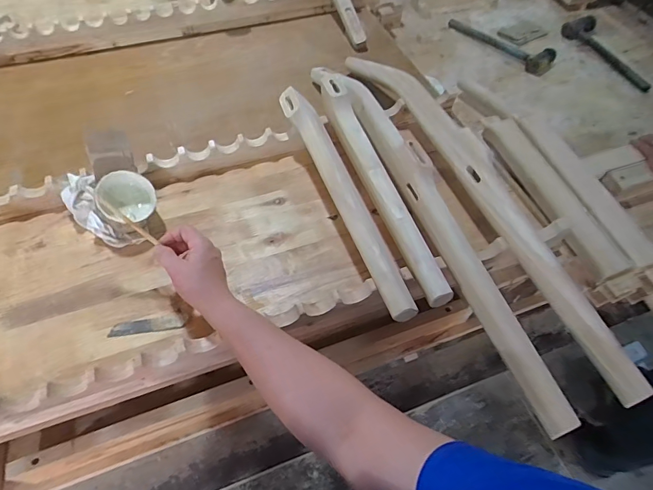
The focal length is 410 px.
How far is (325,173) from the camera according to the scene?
0.609 meters

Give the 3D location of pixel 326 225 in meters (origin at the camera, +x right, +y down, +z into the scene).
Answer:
(0.000, -0.030, 0.638)

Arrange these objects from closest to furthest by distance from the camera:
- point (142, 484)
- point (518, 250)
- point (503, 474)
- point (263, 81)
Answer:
point (503, 474) → point (518, 250) → point (142, 484) → point (263, 81)

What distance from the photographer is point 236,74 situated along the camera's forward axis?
0.901 metres

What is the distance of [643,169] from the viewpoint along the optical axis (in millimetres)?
963

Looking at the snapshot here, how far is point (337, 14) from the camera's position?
99.4 cm

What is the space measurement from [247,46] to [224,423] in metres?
0.804

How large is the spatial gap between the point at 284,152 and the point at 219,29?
1.531 feet

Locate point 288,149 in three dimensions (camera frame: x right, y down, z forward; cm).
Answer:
(-6.6, -16.7, 70.8)

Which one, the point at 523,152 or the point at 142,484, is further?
the point at 523,152

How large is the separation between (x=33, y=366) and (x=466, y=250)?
567 mm

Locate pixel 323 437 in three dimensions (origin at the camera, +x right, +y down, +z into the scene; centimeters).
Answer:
(-0.3, 18.8, 39.8)

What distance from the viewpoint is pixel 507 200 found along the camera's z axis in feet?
1.899

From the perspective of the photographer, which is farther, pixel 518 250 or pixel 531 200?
pixel 531 200

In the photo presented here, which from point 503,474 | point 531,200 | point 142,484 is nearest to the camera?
point 503,474

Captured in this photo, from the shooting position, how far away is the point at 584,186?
0.664m

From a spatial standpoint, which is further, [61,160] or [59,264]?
[61,160]

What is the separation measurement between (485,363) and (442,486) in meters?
0.483

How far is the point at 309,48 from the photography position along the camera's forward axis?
92.4cm

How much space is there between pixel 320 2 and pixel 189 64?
353mm

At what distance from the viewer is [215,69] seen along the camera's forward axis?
0.911 meters

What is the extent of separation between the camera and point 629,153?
928 mm

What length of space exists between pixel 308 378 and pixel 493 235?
1.193ft
